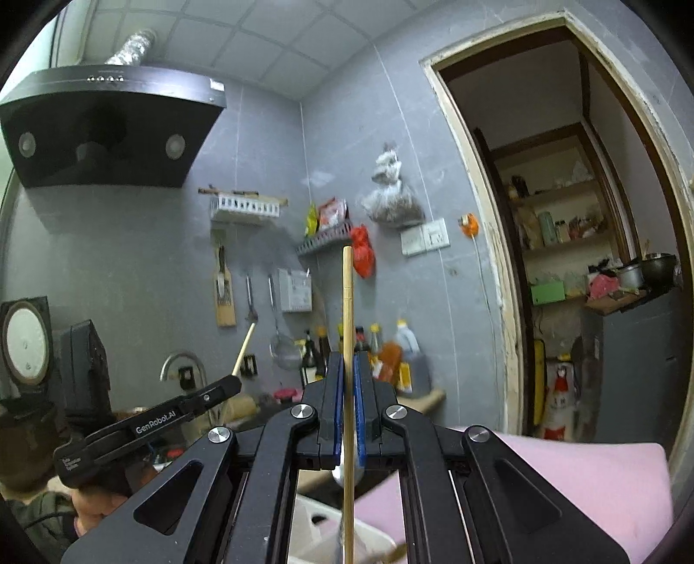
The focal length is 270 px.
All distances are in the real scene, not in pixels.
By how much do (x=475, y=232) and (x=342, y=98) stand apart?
94.2 centimetres

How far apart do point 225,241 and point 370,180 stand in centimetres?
60.3

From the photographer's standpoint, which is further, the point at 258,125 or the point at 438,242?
the point at 258,125

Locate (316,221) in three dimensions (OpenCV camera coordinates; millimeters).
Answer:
(-116, -289, 1101)

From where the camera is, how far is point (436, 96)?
0.752 metres

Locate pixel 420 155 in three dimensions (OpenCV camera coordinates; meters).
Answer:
(0.269, -0.473, 0.826)

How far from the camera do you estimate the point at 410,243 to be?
87.4 cm

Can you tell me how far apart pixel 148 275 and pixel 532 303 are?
209.9 cm

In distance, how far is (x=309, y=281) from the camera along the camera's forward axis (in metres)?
1.076

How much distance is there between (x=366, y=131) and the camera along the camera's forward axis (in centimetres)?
98.3

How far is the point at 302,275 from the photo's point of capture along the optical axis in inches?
41.74

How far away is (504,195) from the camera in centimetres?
142.0

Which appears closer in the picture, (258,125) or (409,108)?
(409,108)

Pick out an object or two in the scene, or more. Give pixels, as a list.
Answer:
- spoon bowl (339,473)
- pink tablecloth (586,477)
- doorway (577,260)
- range hood (100,130)
- holder (321,525)

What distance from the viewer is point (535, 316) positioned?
1598 mm

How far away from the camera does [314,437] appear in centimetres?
7.4

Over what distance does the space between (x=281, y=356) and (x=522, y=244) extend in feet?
5.758

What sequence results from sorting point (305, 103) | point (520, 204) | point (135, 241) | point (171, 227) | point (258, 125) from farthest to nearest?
point (520, 204) → point (305, 103) → point (258, 125) → point (171, 227) → point (135, 241)
